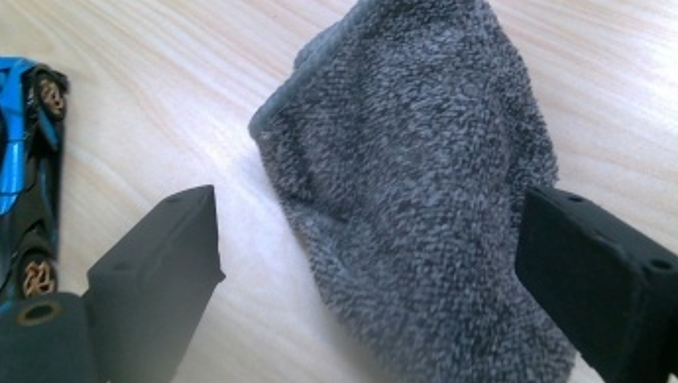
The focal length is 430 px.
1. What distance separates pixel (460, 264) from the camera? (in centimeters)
11.3 centimeters
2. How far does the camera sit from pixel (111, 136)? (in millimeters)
200 millimeters
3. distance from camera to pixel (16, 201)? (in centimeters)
16.0 centimeters
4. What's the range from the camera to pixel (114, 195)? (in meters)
0.186 meters
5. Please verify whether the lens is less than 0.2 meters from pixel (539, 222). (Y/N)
Y
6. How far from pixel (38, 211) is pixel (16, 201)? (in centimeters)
0.9 centimeters
